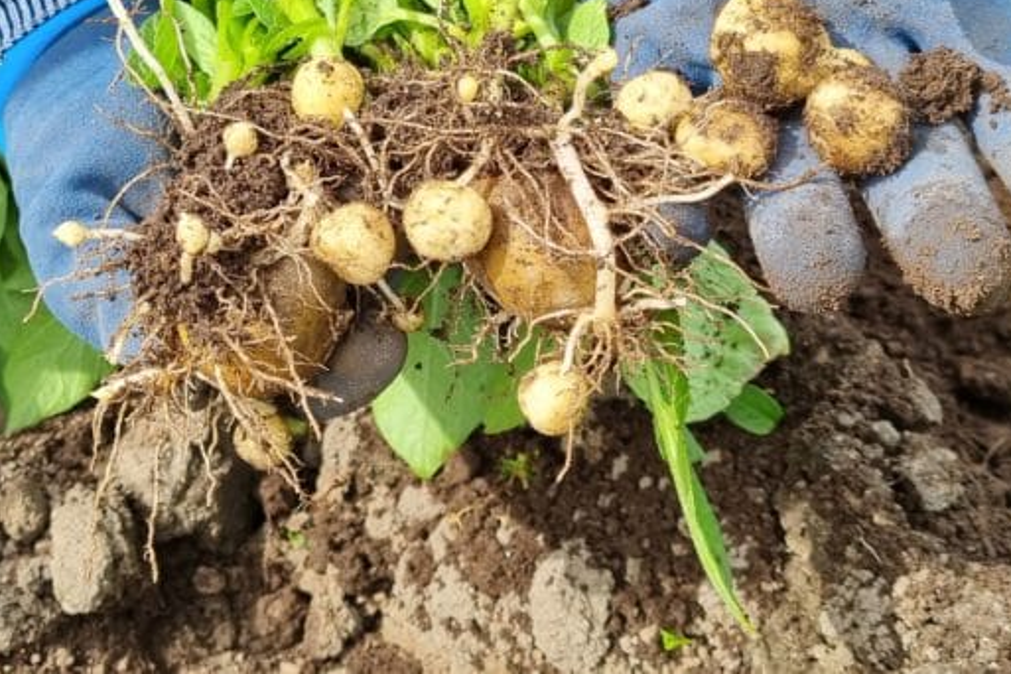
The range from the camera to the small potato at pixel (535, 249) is 52.1cm.
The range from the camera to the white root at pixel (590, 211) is 52.1cm.
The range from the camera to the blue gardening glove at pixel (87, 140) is 56.2cm.
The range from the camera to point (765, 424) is 62.4cm.
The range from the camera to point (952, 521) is 61.3cm.
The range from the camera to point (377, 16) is 55.5cm.
